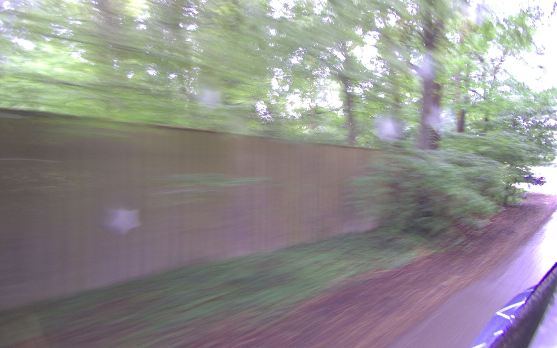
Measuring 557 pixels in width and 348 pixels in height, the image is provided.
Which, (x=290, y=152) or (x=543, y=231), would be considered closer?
(x=290, y=152)

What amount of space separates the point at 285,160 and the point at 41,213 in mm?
3542

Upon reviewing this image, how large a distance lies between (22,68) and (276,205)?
3.85 metres

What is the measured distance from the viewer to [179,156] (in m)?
4.03

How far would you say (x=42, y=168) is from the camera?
305 centimetres

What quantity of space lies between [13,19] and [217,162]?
10.1 feet

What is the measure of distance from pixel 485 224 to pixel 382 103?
5.94 m

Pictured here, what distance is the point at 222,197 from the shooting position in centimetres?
450

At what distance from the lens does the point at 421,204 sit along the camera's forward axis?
737 cm

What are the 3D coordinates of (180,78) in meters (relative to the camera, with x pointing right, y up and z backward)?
(-0.74, 0.70, -2.27)

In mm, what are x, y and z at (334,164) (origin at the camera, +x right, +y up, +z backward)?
(1278, 124, -6187)

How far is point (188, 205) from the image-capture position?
13.6 feet

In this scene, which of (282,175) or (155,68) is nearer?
(155,68)

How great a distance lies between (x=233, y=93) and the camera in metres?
3.09

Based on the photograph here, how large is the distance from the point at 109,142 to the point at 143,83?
5.06 feet

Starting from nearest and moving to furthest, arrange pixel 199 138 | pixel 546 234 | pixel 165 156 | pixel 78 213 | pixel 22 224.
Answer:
1. pixel 22 224
2. pixel 78 213
3. pixel 165 156
4. pixel 199 138
5. pixel 546 234

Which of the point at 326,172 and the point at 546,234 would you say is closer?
the point at 326,172

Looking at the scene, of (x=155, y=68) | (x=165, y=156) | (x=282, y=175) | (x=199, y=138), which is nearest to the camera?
(x=155, y=68)

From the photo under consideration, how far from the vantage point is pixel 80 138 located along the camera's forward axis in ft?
10.7

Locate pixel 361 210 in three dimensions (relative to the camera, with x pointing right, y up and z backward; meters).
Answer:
(2.05, -0.90, -6.83)

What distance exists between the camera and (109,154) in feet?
11.3

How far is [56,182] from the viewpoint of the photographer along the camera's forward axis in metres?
3.14

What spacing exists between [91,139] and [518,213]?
41.8ft
